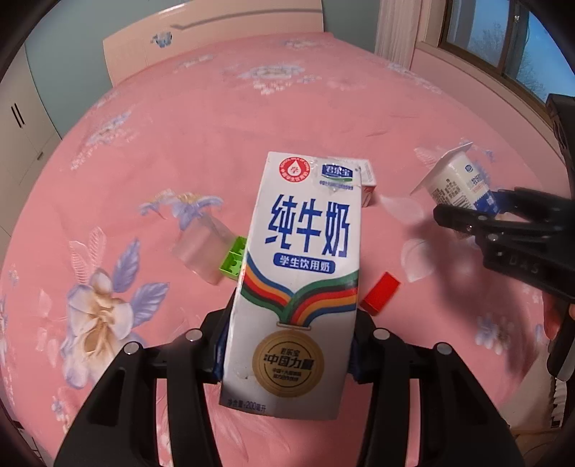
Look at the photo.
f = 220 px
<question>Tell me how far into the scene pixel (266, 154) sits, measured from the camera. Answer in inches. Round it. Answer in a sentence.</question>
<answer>The distance between the lens and pixel (266, 154) is 13 inches.</answer>
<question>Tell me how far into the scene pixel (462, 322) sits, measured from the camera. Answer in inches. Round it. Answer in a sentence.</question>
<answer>The distance between the lens and pixel (462, 322) is 7 inches.</answer>
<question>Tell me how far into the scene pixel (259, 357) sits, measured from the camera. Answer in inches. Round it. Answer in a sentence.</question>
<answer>The distance between the lens and pixel (259, 357) is 3 inches.</answer>
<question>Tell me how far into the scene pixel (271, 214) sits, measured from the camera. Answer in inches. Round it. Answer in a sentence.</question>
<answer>The distance between the lens and pixel (271, 214) is 4 inches.</answer>
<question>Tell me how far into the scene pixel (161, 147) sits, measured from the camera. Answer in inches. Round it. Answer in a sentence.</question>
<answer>The distance between the lens and pixel (161, 147) is 14 inches.</answer>
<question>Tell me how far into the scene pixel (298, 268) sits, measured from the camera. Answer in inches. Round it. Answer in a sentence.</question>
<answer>The distance between the lens and pixel (298, 268) is 3 inches.</answer>
